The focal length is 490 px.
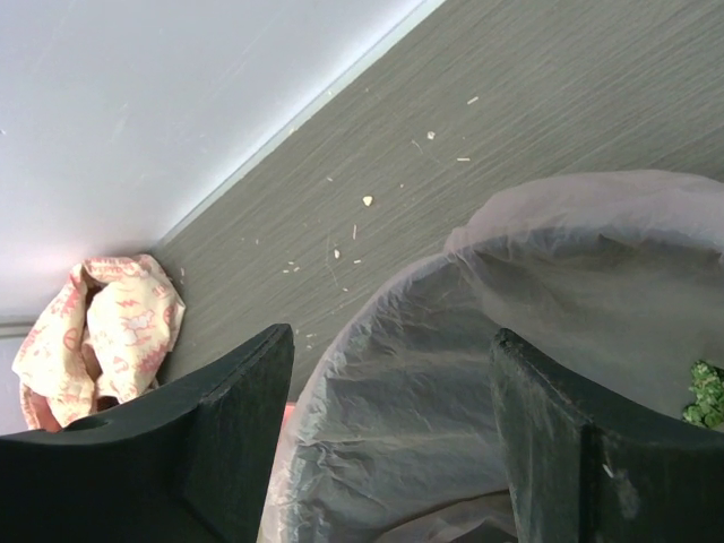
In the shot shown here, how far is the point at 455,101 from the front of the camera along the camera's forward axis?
1.443 feet

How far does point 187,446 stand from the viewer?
7.8cm

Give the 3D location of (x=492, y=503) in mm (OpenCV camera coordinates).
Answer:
(63, 113, 230)

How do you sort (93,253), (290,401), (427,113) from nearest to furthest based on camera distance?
(427,113), (290,401), (93,253)

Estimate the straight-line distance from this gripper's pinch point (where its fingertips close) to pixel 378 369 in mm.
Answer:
38

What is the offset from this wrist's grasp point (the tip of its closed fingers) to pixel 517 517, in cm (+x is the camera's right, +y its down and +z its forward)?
(2.9, 4.0, -3.5)

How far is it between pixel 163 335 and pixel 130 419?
25.31 inches

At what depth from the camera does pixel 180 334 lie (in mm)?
707

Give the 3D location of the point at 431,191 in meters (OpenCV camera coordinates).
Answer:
(0.066, -0.074, 0.454)

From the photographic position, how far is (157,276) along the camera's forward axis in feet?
2.287

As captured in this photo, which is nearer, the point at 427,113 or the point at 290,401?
the point at 427,113

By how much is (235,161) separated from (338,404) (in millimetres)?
501

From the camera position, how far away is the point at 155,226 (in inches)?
28.20

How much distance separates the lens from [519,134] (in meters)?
0.402

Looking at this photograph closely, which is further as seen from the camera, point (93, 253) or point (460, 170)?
point (93, 253)

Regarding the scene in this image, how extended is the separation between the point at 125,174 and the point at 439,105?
37.7 cm

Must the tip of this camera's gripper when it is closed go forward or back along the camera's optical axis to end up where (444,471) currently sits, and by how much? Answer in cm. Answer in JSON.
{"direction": "forward", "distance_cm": 6.5}

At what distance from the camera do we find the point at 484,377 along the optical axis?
8.11 inches

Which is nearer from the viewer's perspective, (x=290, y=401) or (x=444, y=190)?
(x=444, y=190)

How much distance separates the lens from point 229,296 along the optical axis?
640mm

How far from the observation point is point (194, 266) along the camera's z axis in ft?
2.261

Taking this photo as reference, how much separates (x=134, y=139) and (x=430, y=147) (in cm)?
32.1

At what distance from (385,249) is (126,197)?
0.356m

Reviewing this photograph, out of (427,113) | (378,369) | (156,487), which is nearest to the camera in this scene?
(156,487)

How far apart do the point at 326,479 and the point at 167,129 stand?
46.4cm

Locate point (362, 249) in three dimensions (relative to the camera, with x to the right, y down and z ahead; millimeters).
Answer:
(2, -23, 505)

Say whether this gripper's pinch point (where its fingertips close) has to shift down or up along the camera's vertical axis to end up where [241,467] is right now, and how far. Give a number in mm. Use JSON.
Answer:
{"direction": "down", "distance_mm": 22}
